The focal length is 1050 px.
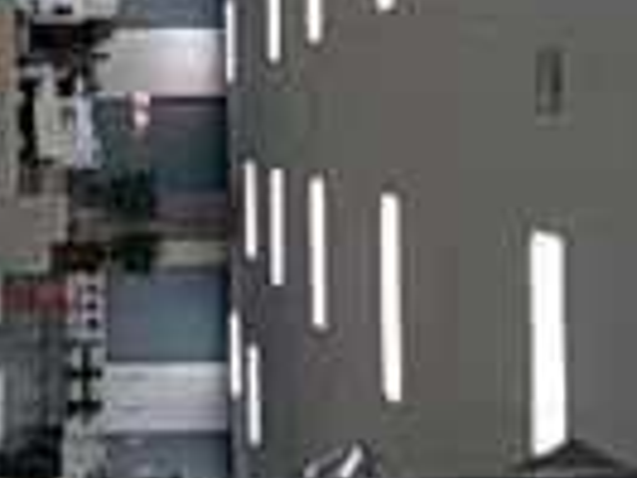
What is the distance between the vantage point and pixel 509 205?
4770 mm

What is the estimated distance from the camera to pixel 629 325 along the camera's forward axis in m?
3.742

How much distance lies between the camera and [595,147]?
3909 mm

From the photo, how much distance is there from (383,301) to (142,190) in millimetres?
8413

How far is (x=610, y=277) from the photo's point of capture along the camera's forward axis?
385.2cm

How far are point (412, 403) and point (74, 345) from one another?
909.2cm

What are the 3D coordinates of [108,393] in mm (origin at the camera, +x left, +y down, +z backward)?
(3009, 2196, -14921)

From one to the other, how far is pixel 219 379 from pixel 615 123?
11.743 meters

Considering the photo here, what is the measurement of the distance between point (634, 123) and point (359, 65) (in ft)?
12.757

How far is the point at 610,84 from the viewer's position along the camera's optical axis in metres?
3.774

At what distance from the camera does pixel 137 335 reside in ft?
49.269

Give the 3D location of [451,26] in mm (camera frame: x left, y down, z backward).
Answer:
(-641, -1071, -5398)

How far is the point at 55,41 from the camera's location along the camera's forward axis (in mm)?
10062

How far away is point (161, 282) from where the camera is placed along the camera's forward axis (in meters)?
15.028

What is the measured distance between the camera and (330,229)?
28.104 ft

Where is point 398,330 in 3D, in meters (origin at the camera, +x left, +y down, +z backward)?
(-0.437, 0.537, -6.615)

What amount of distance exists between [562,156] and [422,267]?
1.979m
